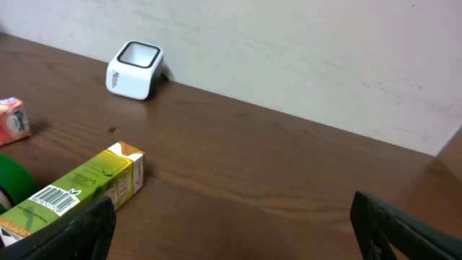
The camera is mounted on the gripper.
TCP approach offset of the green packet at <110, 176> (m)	0.118
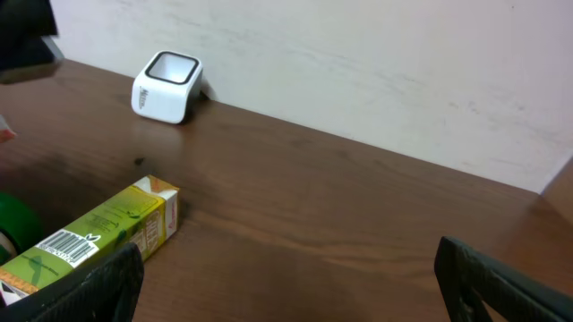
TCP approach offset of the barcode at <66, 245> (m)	0.079
